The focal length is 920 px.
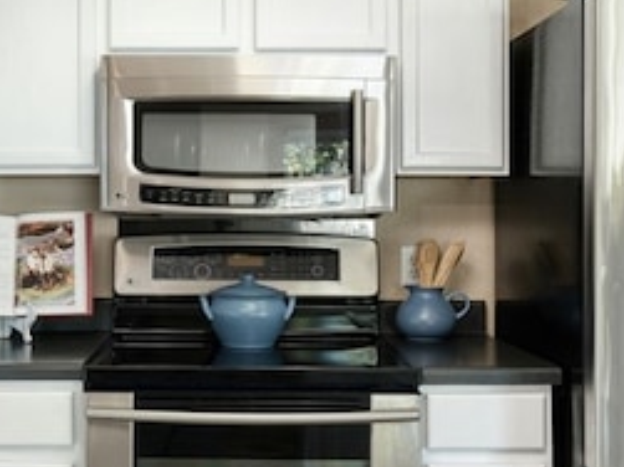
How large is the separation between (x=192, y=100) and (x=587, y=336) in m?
1.07

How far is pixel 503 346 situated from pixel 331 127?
0.75 meters

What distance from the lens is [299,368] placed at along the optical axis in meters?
2.13

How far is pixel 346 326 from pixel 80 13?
113 centimetres

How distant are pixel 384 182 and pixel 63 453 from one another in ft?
3.34

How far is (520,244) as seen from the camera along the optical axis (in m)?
2.53

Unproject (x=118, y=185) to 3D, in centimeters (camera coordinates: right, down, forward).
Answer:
(-49, -12, 226)

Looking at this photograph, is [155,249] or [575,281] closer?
[575,281]

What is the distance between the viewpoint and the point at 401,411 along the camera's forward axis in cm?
214

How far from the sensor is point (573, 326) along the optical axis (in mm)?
2148

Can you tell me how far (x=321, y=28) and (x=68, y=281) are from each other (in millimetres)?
950

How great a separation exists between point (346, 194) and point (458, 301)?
23.0 inches

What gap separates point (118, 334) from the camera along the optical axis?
8.39ft

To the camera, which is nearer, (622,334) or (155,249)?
(622,334)

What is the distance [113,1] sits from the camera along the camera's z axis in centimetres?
235

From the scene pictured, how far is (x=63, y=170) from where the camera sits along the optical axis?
2369 mm

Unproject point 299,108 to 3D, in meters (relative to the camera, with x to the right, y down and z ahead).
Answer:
(-0.04, -0.32, 2.34)

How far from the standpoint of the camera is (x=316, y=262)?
104 inches

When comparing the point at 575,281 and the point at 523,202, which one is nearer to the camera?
the point at 575,281

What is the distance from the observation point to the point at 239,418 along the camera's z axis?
6.86 feet

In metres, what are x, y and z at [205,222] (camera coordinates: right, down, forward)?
(-0.31, -0.03, 2.64)
